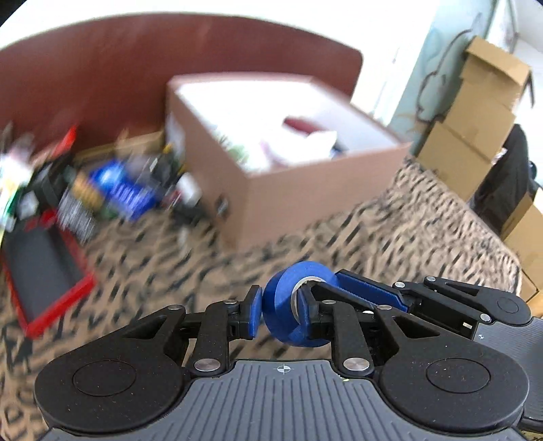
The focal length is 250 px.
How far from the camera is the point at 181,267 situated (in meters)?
0.249

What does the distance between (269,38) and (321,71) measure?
0.159 meters

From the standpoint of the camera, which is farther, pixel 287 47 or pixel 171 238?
pixel 287 47

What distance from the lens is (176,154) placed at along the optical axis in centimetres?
35.5

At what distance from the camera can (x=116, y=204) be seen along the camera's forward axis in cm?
26.5

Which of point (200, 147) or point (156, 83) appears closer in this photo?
point (200, 147)

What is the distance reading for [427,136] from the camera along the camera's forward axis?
1.145 m

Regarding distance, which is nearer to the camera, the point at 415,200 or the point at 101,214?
the point at 101,214

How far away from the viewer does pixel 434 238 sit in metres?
0.397

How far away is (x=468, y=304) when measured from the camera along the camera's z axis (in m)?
0.125

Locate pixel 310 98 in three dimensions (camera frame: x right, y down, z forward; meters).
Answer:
(0.061, -0.281, 0.485)

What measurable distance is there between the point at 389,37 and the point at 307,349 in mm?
818

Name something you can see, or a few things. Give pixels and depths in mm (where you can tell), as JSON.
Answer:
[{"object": "scattered clutter", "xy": [112, 190], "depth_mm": 269}, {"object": "cardboard box", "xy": [288, 190], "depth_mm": 242}, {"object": "red tray", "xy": [51, 305]}, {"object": "brown headboard", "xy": [102, 85], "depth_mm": 259}, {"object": "tan bedcover", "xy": [424, 237], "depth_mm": 390}, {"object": "blue tape roll", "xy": [292, 305]}]

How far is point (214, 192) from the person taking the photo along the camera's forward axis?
270 mm

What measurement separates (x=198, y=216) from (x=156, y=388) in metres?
0.266

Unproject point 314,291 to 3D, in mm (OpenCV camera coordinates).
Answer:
(19, 36, 146)

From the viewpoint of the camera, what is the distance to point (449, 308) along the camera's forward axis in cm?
12.1

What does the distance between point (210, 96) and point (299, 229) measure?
268mm
